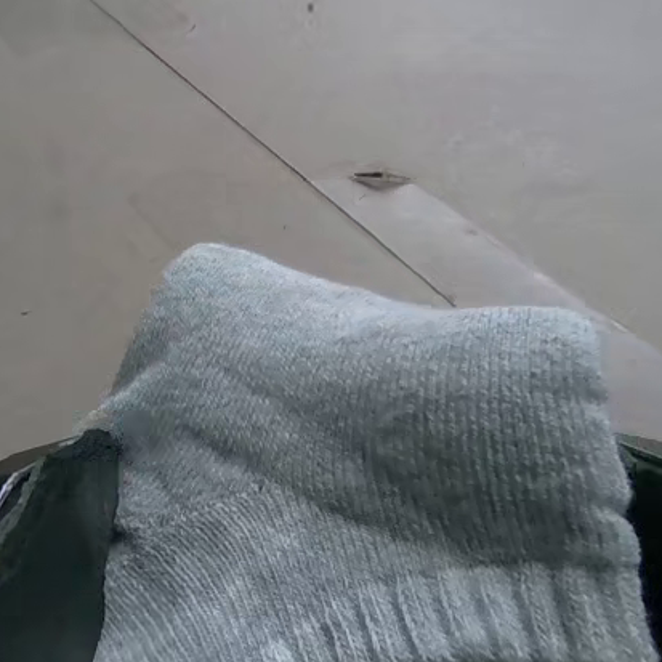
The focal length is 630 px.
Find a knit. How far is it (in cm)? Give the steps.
Location: (375, 553)
Opposite edges: (119, 507), (625, 507)
Apparent size = 625 - 119 = 506 px
Actual size ≈ 6.8 cm
Depth = focal length × actual size / apparent size = 630 × 6.8 / 506 = 8.5 cm
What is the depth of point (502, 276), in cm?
14.9
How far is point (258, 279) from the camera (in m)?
0.113
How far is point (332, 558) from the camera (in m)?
0.082
